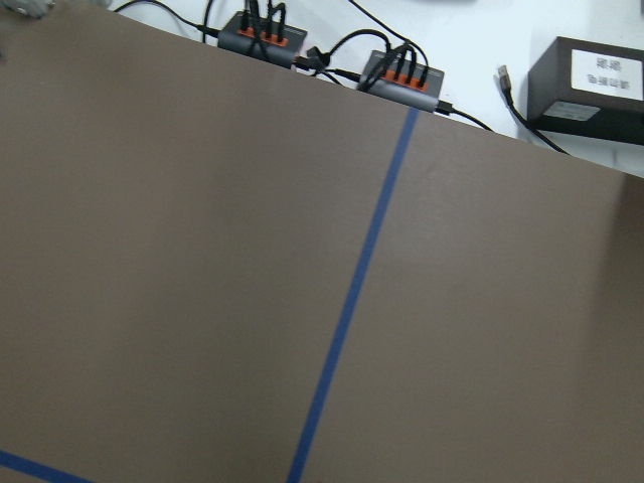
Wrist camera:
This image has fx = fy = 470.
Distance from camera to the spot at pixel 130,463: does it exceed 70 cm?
No.
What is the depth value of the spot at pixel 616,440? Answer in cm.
38.9 cm.
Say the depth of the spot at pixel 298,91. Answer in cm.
45.2 cm.
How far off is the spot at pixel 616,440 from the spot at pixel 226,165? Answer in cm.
41.3 cm.
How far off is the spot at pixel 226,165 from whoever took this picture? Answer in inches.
17.0 in.
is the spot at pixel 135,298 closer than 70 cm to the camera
Yes.
